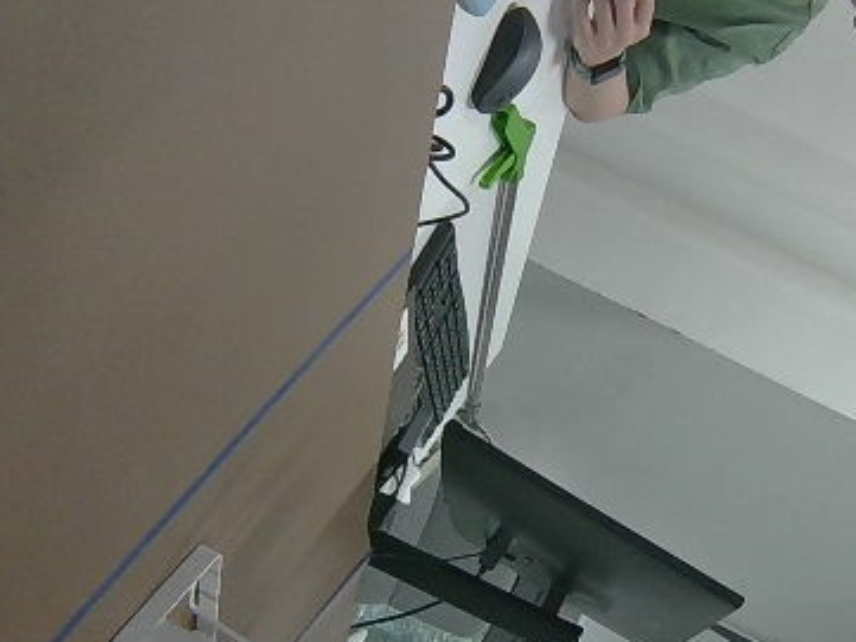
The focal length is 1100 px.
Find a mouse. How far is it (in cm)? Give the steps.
Location: (513, 55)
Opposite edges: (489, 112), (531, 12)
Size in pixels = √((531 − 489)² + (112 − 12)²) = 108 px
Physical size ≈ 10.3 cm
Depth = focal length × physical size / size in pixels = 1100 × 10.3 / 108 = 104.9 cm
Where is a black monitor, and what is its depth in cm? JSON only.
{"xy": [582, 565], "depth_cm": 114.2}
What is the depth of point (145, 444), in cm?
53.3
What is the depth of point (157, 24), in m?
0.386
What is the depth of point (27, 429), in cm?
42.9
